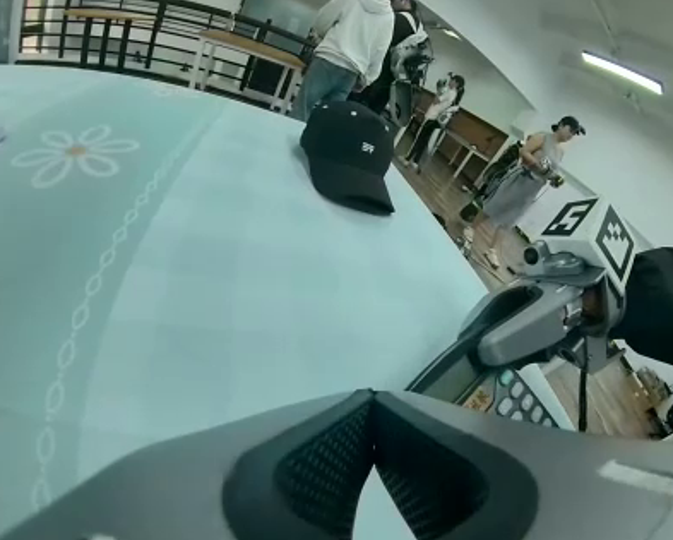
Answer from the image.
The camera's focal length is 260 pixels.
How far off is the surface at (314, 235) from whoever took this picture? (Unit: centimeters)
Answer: 30.4 centimeters, roughly.
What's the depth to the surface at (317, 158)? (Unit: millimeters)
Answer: I'd say 408 millimeters.
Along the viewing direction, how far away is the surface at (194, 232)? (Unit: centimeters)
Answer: Estimated at 23.4 centimeters.
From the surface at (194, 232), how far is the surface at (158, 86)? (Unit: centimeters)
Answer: Looks like 50.7 centimeters.
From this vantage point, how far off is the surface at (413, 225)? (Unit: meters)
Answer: Roughly 0.438 meters.
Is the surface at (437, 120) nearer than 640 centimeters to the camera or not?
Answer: yes
